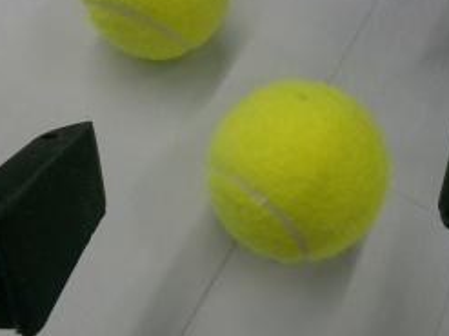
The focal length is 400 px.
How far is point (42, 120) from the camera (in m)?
0.18
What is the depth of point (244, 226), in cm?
13.1
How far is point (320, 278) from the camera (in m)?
0.17
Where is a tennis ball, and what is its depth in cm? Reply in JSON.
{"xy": [297, 157], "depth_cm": 11.9}
